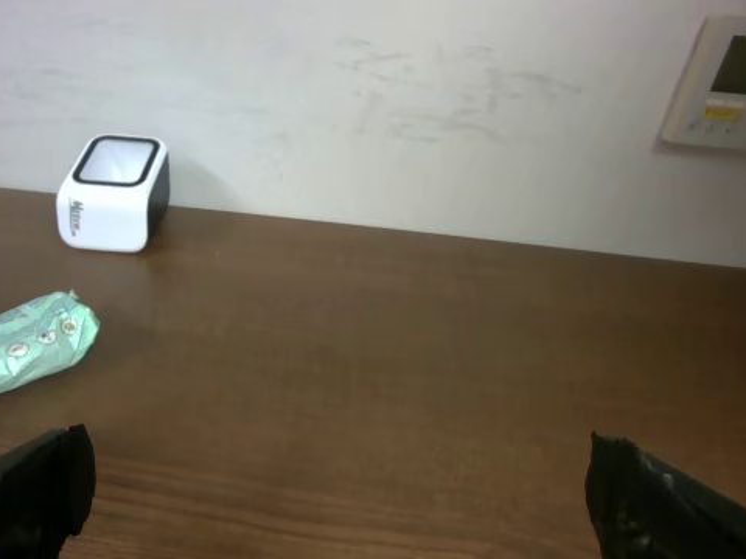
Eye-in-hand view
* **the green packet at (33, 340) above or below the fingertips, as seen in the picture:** above
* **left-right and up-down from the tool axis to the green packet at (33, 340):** left by 19.8 cm, down by 10.5 cm
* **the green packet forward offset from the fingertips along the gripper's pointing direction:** 21.3 cm
